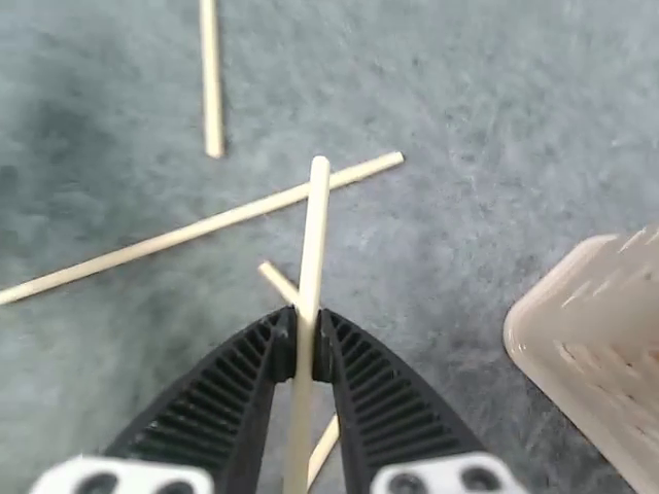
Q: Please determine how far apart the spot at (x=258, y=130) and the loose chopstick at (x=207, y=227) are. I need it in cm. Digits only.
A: 5.1
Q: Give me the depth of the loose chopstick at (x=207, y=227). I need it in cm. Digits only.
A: 20.8
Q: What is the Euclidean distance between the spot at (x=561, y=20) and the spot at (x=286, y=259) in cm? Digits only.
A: 17.3
